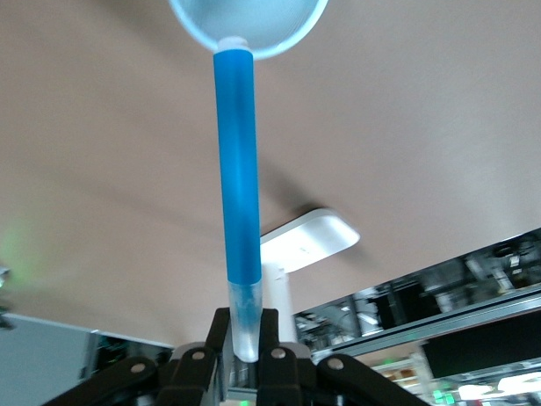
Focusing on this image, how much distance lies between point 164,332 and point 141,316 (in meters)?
0.13

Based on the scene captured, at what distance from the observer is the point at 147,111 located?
34.5 centimetres

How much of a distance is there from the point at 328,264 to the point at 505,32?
1.478ft

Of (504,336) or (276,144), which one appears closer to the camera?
(276,144)

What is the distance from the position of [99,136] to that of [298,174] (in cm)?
23.6

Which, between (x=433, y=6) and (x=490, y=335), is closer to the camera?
(x=433, y=6)

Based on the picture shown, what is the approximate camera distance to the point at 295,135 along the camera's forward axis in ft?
1.28

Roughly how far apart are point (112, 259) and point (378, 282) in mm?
531

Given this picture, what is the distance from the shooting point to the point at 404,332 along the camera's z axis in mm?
1227

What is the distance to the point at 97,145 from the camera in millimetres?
373

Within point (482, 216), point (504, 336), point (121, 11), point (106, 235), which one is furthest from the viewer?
point (504, 336)

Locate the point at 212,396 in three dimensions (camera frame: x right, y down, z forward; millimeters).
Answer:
(-18, 61, 106)

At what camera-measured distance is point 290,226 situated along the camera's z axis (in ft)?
1.71

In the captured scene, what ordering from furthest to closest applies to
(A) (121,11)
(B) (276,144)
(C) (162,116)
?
(B) (276,144)
(C) (162,116)
(A) (121,11)

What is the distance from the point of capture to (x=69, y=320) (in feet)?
2.48

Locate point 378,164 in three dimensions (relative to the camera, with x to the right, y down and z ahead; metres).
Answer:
(0.140, -0.050, 0.441)

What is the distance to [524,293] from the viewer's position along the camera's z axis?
1.03 meters

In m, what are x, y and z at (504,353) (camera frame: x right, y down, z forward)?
(0.718, 0.462, 1.036)

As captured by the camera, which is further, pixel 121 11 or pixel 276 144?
pixel 276 144

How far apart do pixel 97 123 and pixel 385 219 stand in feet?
1.40

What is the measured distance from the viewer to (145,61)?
30.4cm

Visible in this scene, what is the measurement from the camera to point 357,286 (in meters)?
0.74

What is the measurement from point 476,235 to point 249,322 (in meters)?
0.60
